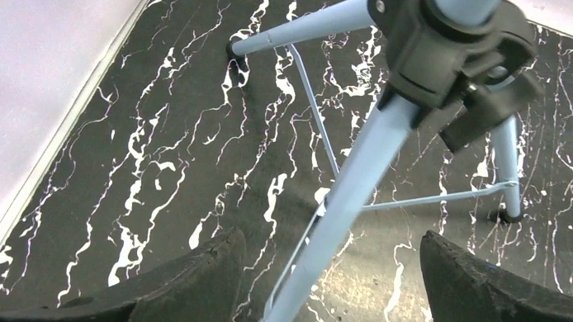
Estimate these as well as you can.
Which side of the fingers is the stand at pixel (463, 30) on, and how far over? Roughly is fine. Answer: 4 centimeters to the right.
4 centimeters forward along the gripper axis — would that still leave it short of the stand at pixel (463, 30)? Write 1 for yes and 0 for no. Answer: 0
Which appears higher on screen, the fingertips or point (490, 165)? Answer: Point (490, 165).
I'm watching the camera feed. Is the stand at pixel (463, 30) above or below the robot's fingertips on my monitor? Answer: Above.
